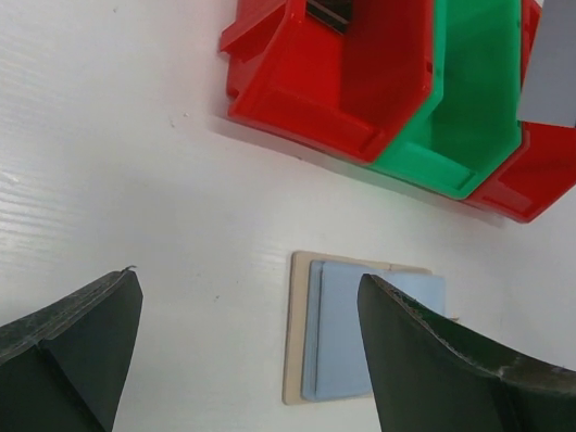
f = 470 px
Measured along the approach axis, the fingertips are short of the red bin at (327,87) by 0.231 m.
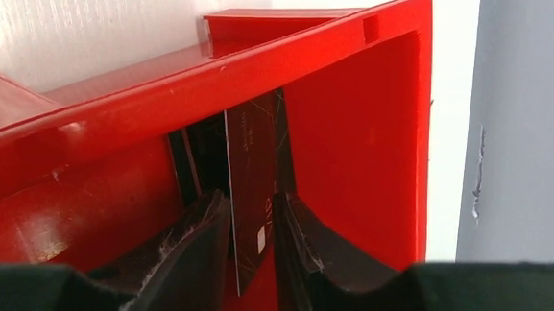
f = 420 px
Measured along the approach axis, the fingertips are short of the dark credit card at (250,118) by 0.026 m.
